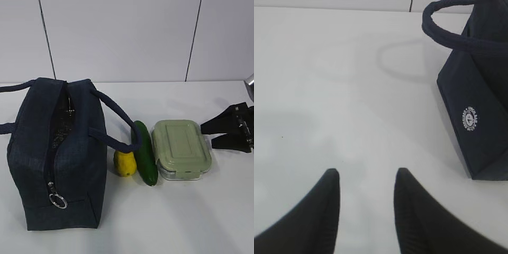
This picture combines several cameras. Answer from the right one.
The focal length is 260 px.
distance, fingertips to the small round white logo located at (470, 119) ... 8 inches
